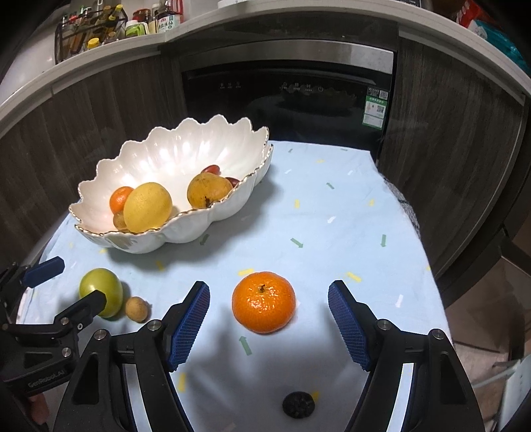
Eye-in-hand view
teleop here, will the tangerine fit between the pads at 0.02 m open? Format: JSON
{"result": false}

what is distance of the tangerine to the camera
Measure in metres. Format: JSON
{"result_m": 0.129}

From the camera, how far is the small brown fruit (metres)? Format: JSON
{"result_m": 0.139}

